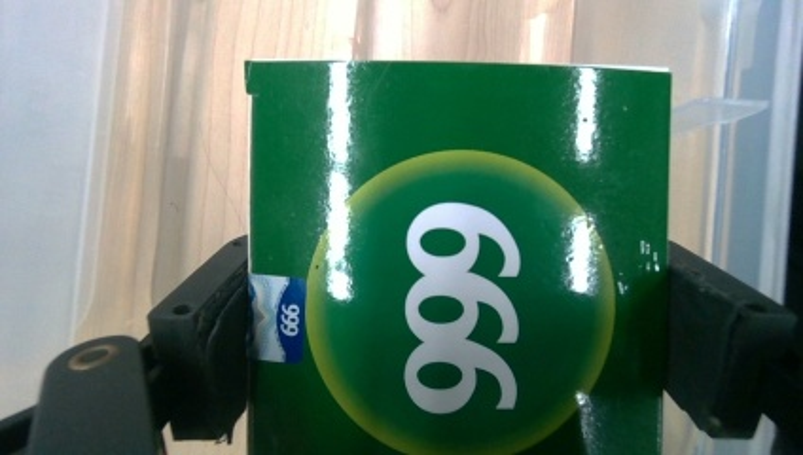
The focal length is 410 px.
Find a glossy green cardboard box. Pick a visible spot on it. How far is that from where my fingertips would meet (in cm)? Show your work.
Where the fingertips would meet: at (436, 255), depth ≈ 11.4 cm
Glossy green cardboard box: at (459, 181), depth ≈ 6.7 cm
Forward = object depth - fingertip depth = 6.7 - 11.4 = -4.7 cm
Right of the fingertips ≈ 0.0 cm
Down from the fingertips ≈ -1.5 cm
Total distance = √(forward² + right² + down²) = √((-4.7)² + 0.0² + (-1.5)²) = 4.9 cm
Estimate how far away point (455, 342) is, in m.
0.07
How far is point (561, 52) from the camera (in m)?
0.18
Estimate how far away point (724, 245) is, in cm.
17.5
